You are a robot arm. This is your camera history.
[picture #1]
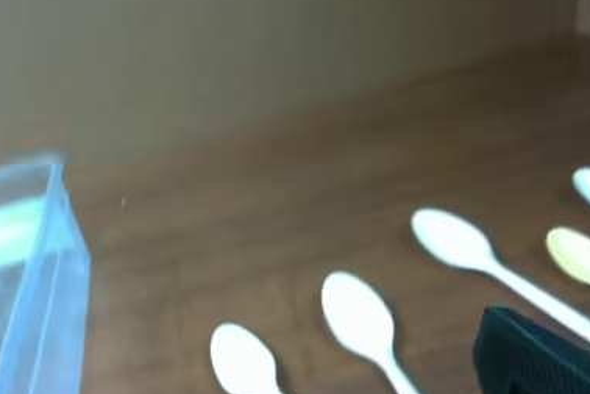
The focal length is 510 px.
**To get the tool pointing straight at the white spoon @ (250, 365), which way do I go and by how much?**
right by 12 mm / down by 176 mm

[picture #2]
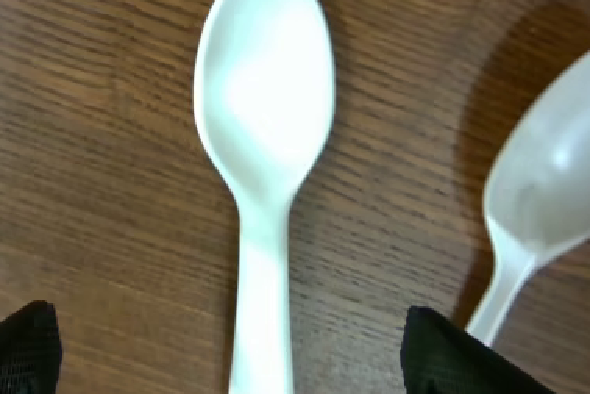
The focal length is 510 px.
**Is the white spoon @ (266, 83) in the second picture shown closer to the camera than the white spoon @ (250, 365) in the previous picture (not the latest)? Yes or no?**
yes

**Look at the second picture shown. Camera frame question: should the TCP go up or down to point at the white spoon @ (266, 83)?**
up

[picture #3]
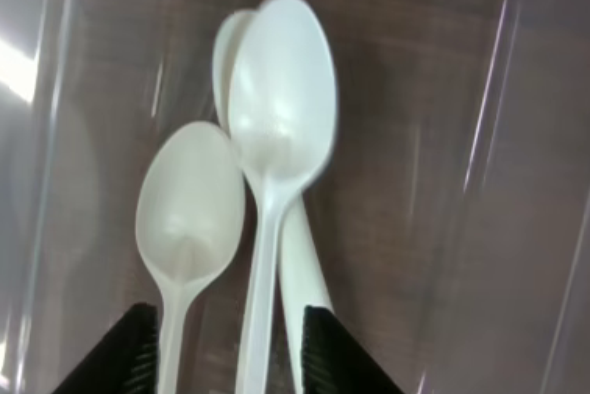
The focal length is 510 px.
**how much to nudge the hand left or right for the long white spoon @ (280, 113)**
right by 16 mm

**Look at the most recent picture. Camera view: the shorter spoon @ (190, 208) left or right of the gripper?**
left

